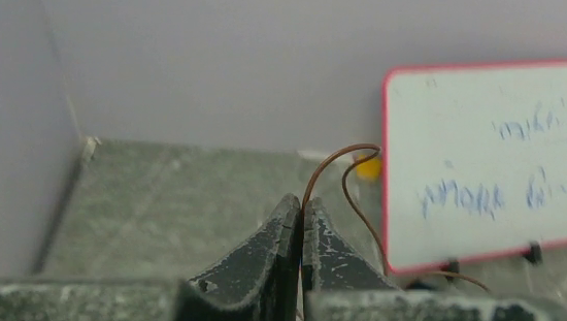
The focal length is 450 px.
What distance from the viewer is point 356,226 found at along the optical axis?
722 millimetres

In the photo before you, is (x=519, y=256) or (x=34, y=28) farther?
(x=519, y=256)

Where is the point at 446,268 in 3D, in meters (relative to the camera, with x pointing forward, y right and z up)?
(0.676, 0.255, -0.168)

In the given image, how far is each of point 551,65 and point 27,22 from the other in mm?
721

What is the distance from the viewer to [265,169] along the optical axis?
777 millimetres

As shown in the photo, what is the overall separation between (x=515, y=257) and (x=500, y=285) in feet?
0.220

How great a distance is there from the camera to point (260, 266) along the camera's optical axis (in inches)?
3.39

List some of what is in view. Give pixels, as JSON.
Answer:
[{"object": "brown cable", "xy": [353, 166]}]

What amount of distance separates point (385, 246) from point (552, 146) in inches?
11.99

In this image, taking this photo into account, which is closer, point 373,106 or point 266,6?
point 266,6

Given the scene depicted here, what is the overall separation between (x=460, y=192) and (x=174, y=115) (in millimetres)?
471

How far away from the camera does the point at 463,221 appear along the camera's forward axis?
65.3 centimetres

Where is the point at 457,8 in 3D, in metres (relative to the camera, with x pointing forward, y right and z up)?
(0.588, 0.240, 0.209)

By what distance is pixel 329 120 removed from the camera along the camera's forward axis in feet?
2.461

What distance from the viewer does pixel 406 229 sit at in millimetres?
638

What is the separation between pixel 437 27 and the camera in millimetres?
611

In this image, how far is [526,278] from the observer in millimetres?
690

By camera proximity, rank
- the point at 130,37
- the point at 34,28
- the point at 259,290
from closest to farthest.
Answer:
the point at 259,290
the point at 34,28
the point at 130,37
